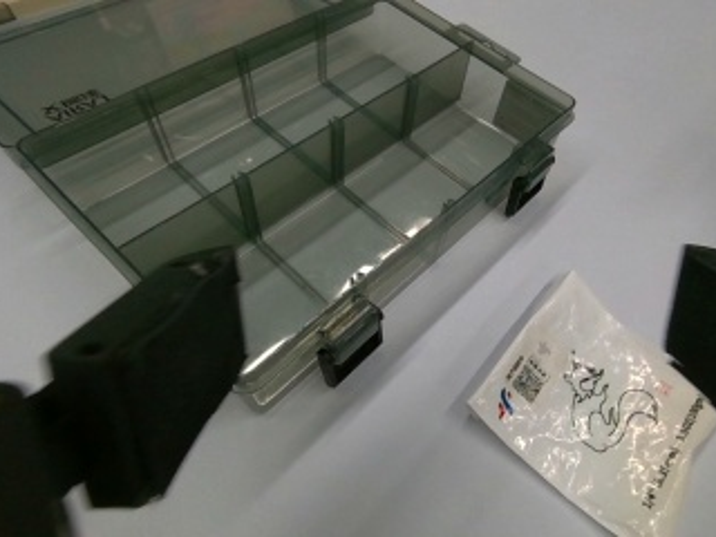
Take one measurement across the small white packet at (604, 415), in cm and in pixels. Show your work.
Actual size: about 8.2 cm
Endpoints: (516, 338), (684, 485)
Size in the image = sqrt((684 - 516)^2 + (485 - 338)^2) = 223 px
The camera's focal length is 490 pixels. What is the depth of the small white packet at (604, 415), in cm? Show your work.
Distance = focal length * actual size / size in the image = 490 * 8.2 / 223 = 18.0 cm
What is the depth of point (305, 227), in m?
0.220
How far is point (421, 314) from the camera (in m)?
0.205
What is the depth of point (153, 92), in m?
0.205
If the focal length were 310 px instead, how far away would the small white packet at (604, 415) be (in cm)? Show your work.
Distance = focal length * actual size / size in the image = 310 * 8.2 / 223 = 11.4 cm
